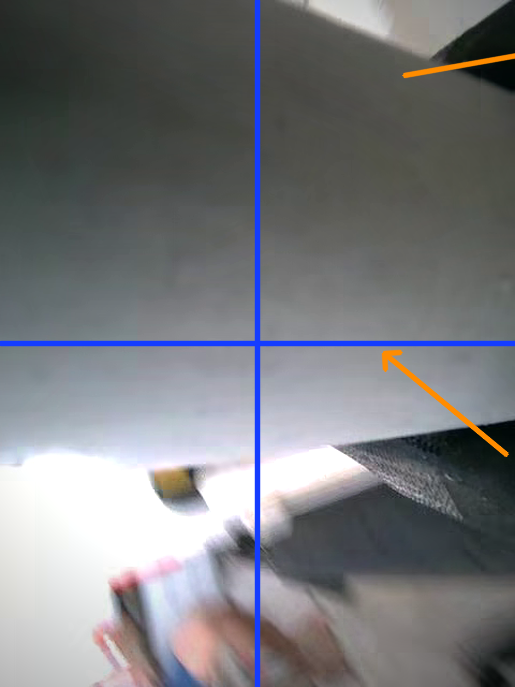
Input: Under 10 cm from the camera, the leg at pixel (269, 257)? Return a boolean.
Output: true
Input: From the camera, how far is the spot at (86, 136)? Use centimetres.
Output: approximately 3.8 cm
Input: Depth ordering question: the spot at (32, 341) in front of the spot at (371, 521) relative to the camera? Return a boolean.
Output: true
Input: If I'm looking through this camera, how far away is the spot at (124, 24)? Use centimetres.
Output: approximately 4.0 cm
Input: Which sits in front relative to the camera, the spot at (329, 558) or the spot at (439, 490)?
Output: the spot at (439, 490)
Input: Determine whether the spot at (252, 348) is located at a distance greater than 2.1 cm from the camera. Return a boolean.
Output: true
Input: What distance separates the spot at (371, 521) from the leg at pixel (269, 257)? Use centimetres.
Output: approximately 35.4 cm
